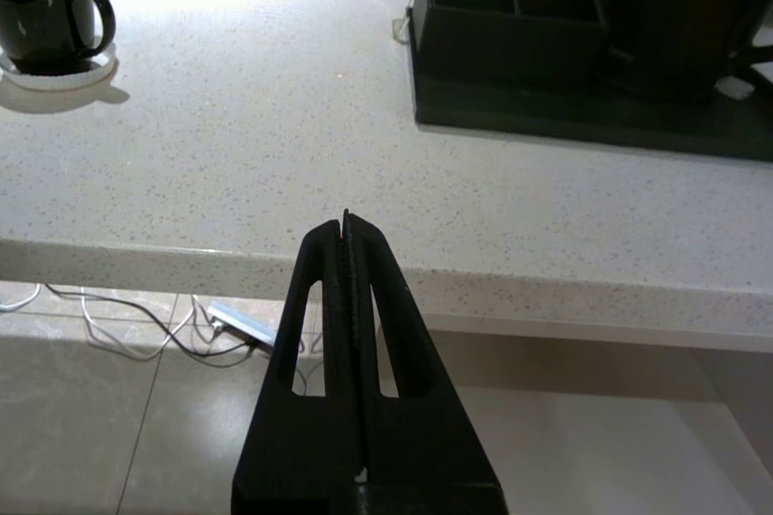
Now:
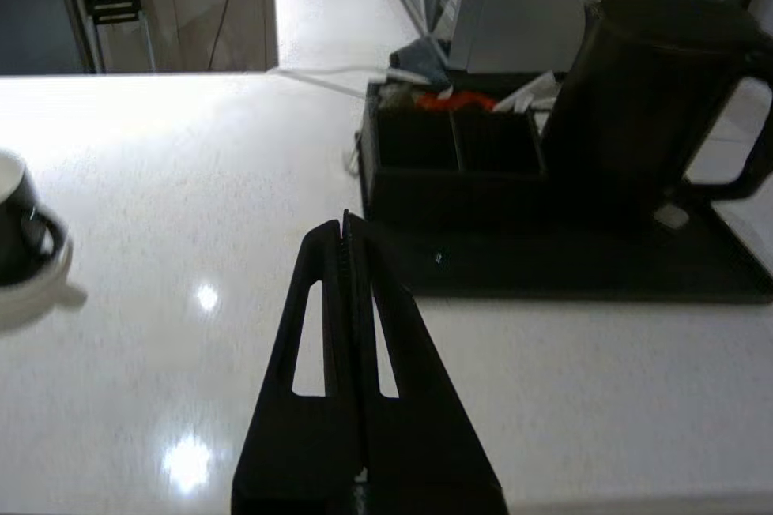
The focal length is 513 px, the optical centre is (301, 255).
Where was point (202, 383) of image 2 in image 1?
[239, 163]
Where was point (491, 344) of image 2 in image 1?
[534, 174]
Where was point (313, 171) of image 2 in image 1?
[362, 33]
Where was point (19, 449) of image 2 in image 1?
[51, 191]
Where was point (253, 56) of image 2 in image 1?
hidden
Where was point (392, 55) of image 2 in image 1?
out of view
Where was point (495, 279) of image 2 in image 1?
[542, 127]
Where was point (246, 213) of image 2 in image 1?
[293, 55]
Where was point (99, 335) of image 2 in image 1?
[139, 122]
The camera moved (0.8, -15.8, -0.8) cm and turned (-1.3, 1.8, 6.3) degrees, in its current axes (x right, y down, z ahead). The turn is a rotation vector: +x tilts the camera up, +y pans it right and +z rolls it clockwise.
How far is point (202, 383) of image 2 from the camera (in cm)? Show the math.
In image 1: (239, 163)
Lens distortion: small
With the camera's turn undone = (239, 163) rotated by (1.3, -1.8, -6.3) degrees = (212, 159)
Disparity in y = 159 - 383 = -224 px
Pixels from centre = 159 - 255 = -96 px
Depth = (focal length * move down - pixels from centre * move ahead) / disparity = (513 * (-15.8) - (-96) * (-0.8)) / (-224) = (-8105.4 - 76.8) / (-224) = -8182.2 / (-224) = 36.5 cm
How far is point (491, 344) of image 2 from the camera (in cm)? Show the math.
In image 1: (534, 174)
Lens distortion: small
With the camera's turn undone = (534, 174) rotated by (1.3, -1.8, -6.3) degrees = (505, 139)
Disparity in y = 139 - 344 = -205 px
Pixels from centre = 139 - 255 = -116 px
Depth = (focal length * move down - pixels from centre * move ahead) / disparity = (513 * (-15.8) - (-116) * (-0.8)) / (-205) = (-8105.4 - 92.8) / (-205) = -8198.2 / (-205) = 40.0 cm
